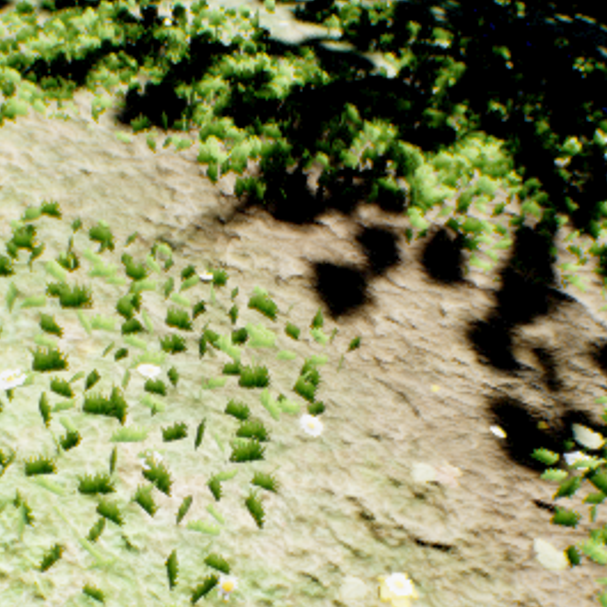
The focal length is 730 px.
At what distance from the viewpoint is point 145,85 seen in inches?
172

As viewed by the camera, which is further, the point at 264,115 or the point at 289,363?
the point at 264,115

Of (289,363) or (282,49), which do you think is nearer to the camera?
(289,363)

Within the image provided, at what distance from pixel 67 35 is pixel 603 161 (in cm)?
351

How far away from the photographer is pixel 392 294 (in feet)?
11.2

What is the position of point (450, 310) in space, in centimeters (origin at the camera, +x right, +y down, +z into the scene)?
(64, 6, 344)

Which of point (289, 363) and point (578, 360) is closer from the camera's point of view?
point (289, 363)

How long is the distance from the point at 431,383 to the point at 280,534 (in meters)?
1.09

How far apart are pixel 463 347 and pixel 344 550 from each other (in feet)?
4.58

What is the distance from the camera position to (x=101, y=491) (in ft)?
6.37

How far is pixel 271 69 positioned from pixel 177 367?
9.62ft

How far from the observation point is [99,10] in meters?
5.30

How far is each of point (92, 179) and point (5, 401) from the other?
158 centimetres

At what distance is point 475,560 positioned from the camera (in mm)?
2125

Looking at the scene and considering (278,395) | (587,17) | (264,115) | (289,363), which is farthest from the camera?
(587,17)

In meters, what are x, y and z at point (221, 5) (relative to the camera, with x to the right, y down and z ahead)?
(-0.67, -2.18, 5.94)

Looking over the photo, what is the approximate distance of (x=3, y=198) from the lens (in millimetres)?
3092

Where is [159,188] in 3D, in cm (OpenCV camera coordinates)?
(-71, -52, 357)

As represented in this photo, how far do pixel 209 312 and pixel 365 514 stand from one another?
3.46ft

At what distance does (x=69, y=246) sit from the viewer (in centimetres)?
281

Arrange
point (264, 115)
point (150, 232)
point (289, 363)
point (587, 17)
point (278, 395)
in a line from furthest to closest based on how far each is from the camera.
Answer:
point (587, 17), point (264, 115), point (150, 232), point (289, 363), point (278, 395)

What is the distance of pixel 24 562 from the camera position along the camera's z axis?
5.58 ft

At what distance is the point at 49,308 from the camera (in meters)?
2.54
